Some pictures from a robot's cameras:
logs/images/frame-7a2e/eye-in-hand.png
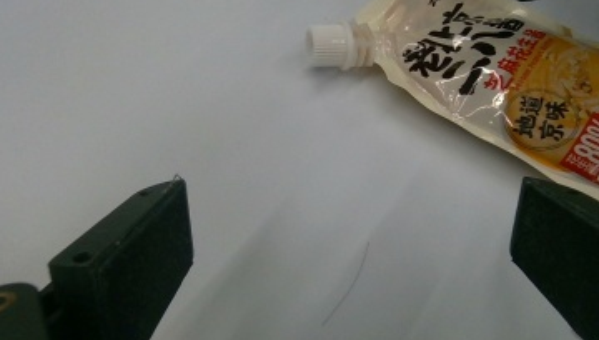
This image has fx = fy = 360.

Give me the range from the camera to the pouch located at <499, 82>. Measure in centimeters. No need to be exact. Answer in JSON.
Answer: {"result_cm": 14}
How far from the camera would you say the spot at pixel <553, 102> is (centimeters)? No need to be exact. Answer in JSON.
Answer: {"result_cm": 13}
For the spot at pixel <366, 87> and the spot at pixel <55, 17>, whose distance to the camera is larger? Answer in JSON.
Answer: {"result": "spot at pixel <55, 17>"}
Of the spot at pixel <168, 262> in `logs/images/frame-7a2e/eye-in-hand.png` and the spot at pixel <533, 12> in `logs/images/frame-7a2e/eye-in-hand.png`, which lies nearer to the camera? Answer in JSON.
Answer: {"result": "spot at pixel <168, 262> in `logs/images/frame-7a2e/eye-in-hand.png`"}
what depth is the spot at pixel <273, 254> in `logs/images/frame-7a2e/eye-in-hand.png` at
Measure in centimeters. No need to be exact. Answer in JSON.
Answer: {"result_cm": 12}
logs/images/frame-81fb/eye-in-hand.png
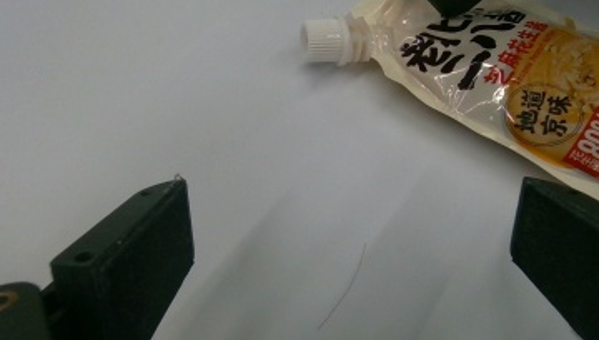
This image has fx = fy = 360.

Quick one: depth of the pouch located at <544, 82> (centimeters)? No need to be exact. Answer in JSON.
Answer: {"result_cm": 13}
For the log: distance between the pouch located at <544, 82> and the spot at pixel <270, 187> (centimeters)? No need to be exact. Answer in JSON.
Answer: {"result_cm": 11}
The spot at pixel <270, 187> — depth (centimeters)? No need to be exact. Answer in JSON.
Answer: {"result_cm": 13}
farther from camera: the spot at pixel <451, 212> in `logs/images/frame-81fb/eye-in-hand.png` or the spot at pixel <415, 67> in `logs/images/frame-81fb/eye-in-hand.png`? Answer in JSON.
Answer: {"result": "spot at pixel <415, 67> in `logs/images/frame-81fb/eye-in-hand.png`"}
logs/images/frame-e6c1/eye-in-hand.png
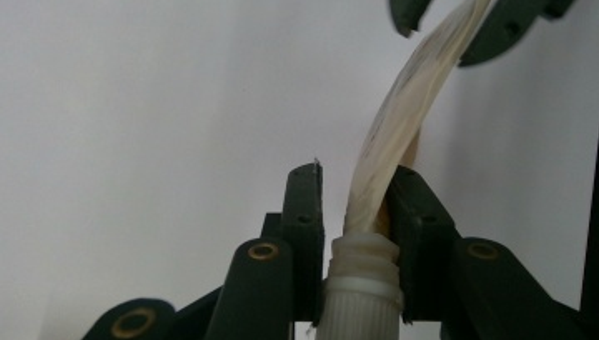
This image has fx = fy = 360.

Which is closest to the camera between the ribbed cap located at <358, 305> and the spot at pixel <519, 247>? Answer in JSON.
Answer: {"result": "ribbed cap located at <358, 305>"}
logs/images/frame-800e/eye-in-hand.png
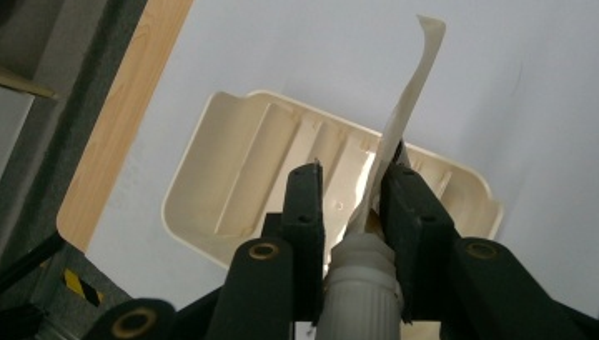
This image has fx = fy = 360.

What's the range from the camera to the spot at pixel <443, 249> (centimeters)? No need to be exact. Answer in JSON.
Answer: {"result_cm": 8}
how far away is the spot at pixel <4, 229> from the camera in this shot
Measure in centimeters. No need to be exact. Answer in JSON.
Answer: {"result_cm": 127}
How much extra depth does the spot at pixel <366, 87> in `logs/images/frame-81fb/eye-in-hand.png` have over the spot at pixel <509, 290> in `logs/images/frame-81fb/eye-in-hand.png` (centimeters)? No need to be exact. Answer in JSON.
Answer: {"result_cm": 5}
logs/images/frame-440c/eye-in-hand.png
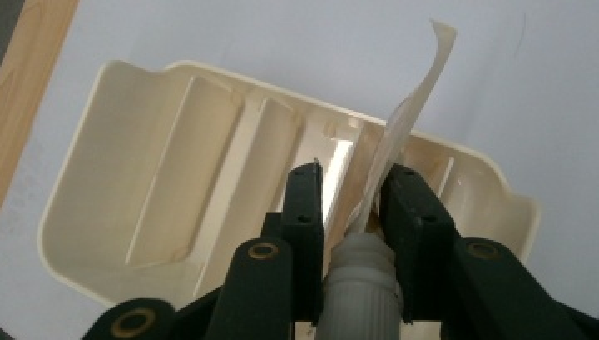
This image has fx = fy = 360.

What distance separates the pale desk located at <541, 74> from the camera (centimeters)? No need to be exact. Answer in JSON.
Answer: {"result_cm": 23}
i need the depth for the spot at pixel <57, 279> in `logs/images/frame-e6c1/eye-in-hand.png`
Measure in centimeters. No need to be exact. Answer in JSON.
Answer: {"result_cm": 27}
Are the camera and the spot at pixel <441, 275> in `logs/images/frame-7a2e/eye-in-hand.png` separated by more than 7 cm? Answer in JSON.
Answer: {"result": true}
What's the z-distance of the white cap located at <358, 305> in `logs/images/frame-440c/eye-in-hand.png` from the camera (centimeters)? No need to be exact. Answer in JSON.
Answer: {"result_cm": 8}
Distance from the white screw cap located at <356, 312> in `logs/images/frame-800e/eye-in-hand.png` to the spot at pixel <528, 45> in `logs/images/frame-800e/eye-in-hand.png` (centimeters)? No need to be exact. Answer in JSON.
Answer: {"result_cm": 32}
